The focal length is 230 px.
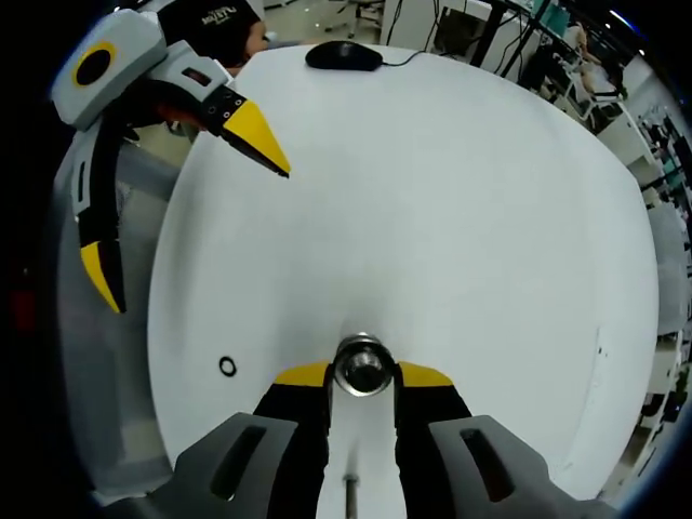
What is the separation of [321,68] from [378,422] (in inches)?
16.46

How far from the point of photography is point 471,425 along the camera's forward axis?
0.162ft

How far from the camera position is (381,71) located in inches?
9.21

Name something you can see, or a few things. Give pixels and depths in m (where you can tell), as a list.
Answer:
- single washer (227,367): 0.162 m
- black mouse (343,55)

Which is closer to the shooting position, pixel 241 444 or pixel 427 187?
pixel 241 444

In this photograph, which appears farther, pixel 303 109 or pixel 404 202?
pixel 303 109

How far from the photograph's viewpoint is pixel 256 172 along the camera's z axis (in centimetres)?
19.8

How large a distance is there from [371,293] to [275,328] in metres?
0.081

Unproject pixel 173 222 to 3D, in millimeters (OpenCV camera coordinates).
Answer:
(-195, -46, 189)

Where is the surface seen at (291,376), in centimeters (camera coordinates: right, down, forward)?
(-2.6, 4.6, 8.4)

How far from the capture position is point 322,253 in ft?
0.600

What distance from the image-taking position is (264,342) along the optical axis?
0.552ft

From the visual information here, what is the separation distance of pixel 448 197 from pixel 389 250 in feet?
0.257

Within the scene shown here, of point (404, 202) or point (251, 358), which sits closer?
point (251, 358)

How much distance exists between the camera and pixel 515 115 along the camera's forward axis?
0.750 feet

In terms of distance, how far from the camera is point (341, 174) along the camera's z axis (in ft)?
0.647

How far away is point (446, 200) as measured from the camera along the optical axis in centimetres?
19.4

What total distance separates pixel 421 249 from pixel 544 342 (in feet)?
0.562
